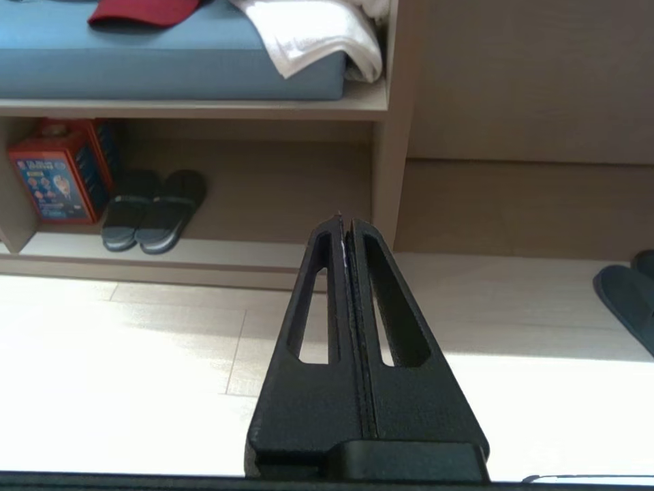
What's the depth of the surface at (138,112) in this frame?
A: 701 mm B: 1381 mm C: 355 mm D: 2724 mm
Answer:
A
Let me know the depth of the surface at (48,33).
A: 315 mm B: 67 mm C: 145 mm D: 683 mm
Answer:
D
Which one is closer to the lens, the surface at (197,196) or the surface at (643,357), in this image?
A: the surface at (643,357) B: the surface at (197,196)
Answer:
A
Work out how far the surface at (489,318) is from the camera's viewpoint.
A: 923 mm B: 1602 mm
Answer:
A
